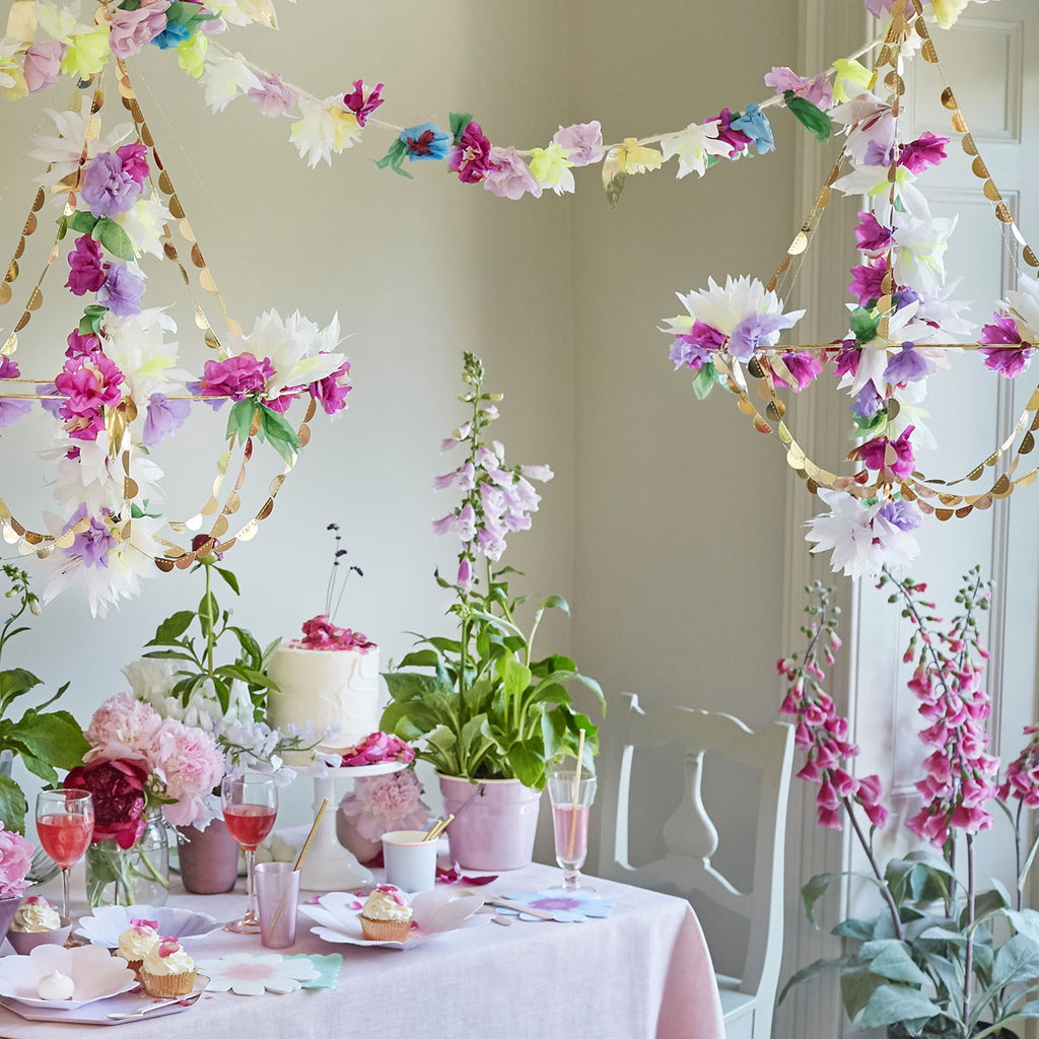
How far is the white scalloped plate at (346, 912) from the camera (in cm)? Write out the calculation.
Edge pixels: (300, 912), (483, 903)
Actual span ≈ 25.0 cm
Span in pixels = sqrt((483 - 300)^2 + (912 - 903)^2) = 183 px
Focal length ≈ 1320 px
Depth = focal length * actual span / span in pixels = 1320 * 25.0 / 183 = 180.3 cm
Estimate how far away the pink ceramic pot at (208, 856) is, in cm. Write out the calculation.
Edge pixels: (213, 819), (212, 894)
Actual span ≈ 11.3 cm
Span in pixels = sqrt((213 - 212)^2 + (894 - 819)^2) = 75 px
Depth = focal length * actual span / span in pixels = 1320 * 11.3 / 75 = 198.9 cm
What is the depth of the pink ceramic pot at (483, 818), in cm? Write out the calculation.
Edge pixels: (441, 793), (541, 793)
Actual span ≈ 15.8 cm
Span in pixels = 541 - 441 = 100 px
Depth = focal length * actual span / span in pixels = 1320 * 15.8 / 100 = 208.6 cm
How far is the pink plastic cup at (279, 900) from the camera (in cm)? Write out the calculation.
Edge pixels: (276, 862), (276, 949)
Actual span ≈ 11.3 cm
Span in pixels = 949 - 862 = 87 px
Depth = focal length * actual span / span in pixels = 1320 * 11.3 / 87 = 171.4 cm
